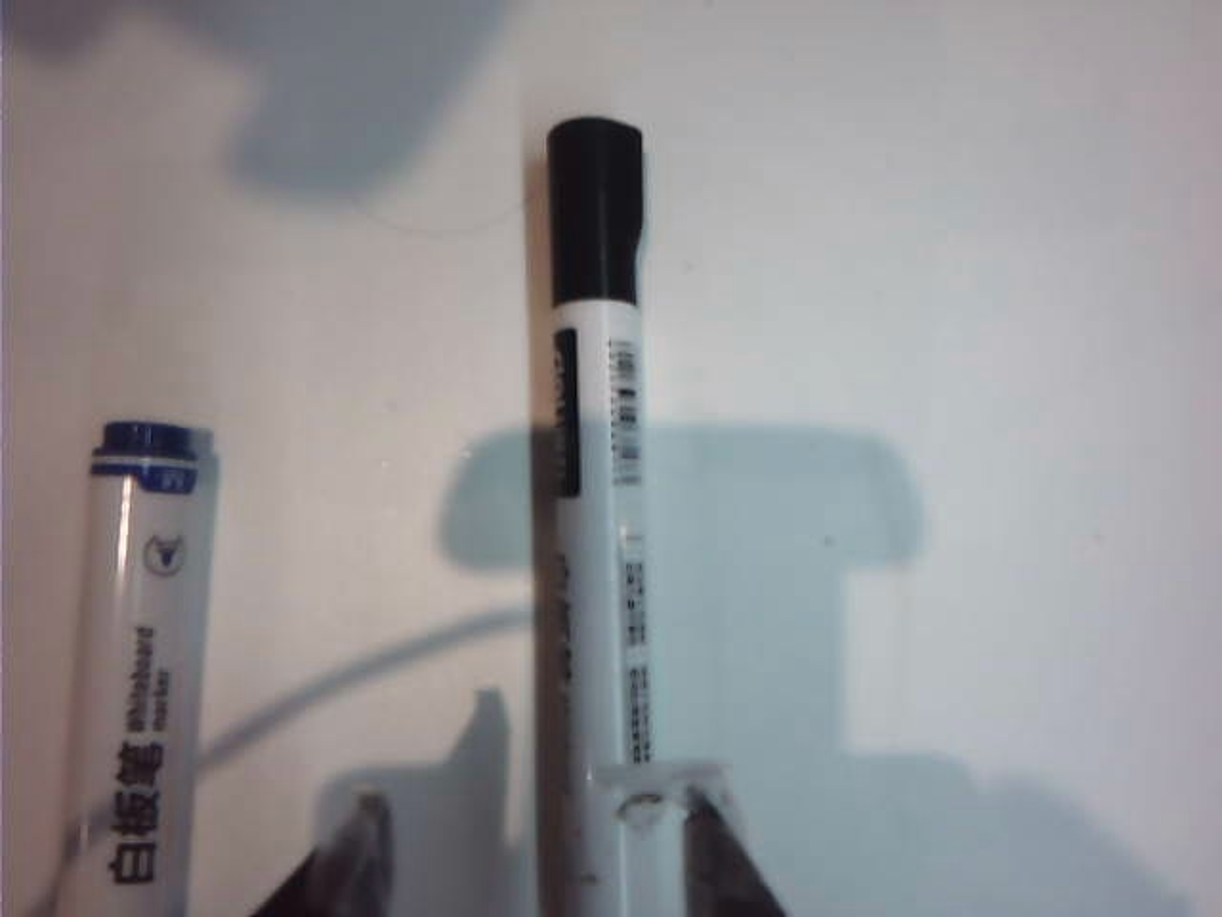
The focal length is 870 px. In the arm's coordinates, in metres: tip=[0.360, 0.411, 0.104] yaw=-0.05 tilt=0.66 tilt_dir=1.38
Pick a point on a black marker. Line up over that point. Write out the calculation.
Black marker: pixel (602, 480)
Where the gripper would land: (539, 697)
Gap right in the image ≈ 0.009 m
Gap up in the image ≈ 0.039 m
Image right, in the arm's axes = (cos(yaw), sin(yaw)) = (cos(-0.05), sin(-0.05)) = (0.999, -0.050)
Image up, in the arm's axes = (-sin(yaw), cos(yaw)) = (0.050, 0.999)
Move = gap right · image right + gap up · image up = 0.009 · (0.999, -0.050) + 0.039 · (0.050, 0.999) = (0.011, 0.039) m
Target = tip + move = (0.360, 0.411) + (0.011, 0.039) = (0.371, 0.450) m
Distance to move = √(0.011² + 0.039²) = 0.041 m
Lined up already (within 0.02 m)? 0.041 ≥ 0.02, so no
